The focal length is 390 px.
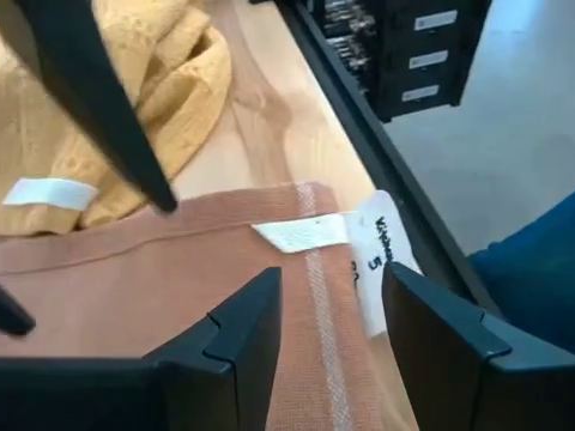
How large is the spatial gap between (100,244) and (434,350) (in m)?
0.15

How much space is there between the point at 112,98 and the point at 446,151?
1.32m

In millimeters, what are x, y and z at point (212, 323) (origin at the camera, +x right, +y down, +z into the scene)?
(-13, 19, 70)

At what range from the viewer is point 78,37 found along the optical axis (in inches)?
3.66

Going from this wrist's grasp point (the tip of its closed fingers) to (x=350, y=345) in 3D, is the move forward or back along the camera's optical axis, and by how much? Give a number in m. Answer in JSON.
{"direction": "forward", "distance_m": 0.027}

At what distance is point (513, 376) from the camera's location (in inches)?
2.02

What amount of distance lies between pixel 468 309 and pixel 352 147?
0.14 m

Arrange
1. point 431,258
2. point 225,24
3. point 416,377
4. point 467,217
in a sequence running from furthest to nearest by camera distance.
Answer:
1. point 467,217
2. point 225,24
3. point 431,258
4. point 416,377

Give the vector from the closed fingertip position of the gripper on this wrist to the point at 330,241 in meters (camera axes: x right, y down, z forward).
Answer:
(0.005, -0.009, 0.053)

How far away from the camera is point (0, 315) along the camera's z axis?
0.09 meters

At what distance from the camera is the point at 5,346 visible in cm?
15.2

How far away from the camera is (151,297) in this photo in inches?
6.23

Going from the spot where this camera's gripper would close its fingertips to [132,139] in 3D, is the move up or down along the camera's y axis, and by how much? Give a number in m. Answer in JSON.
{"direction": "up", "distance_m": 0.040}

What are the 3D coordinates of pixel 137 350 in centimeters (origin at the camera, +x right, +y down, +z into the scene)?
(-5.6, 5.0, 14.5)

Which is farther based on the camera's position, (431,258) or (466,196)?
(466,196)

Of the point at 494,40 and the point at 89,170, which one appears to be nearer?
the point at 89,170

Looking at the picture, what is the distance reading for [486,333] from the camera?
65 millimetres

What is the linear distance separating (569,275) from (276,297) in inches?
18.44

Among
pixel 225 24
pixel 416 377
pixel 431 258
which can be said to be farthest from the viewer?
pixel 225 24

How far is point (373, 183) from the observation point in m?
0.18

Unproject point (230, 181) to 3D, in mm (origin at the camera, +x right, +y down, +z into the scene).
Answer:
(-28, -17, 194)

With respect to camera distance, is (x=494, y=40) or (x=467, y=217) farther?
(x=494, y=40)

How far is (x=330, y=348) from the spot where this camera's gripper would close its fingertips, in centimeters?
3.9

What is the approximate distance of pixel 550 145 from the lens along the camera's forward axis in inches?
49.03

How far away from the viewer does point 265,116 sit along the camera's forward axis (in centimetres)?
22.3

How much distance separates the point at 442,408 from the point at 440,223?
0.345 ft

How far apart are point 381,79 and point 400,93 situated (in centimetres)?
3.5
